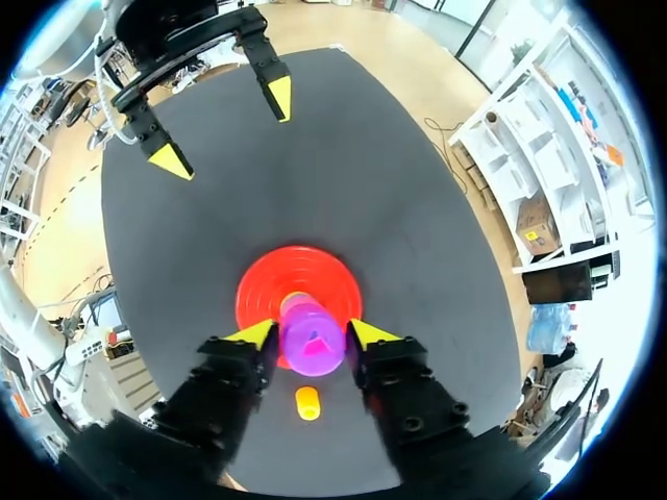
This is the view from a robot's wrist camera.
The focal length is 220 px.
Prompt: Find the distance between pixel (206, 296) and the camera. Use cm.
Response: 28.1 centimetres.

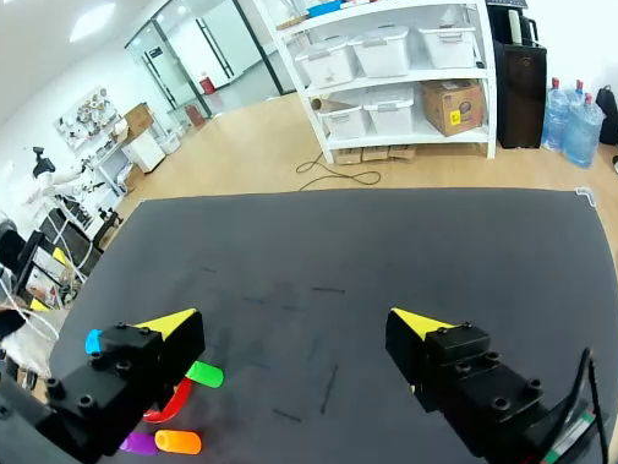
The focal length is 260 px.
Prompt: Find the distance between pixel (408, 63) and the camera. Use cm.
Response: 101.6 centimetres.

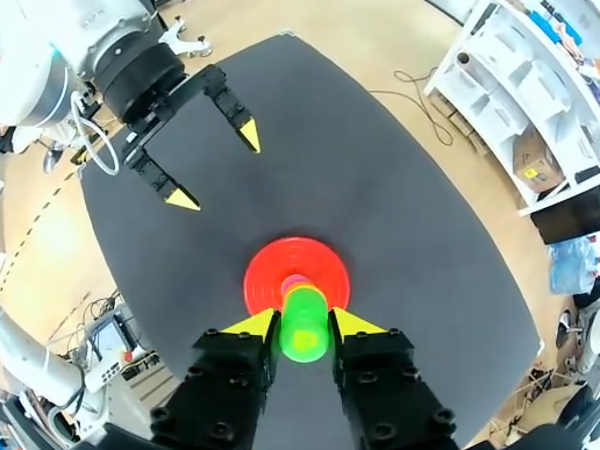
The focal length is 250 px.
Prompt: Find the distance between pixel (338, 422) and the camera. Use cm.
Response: 34.3 centimetres.

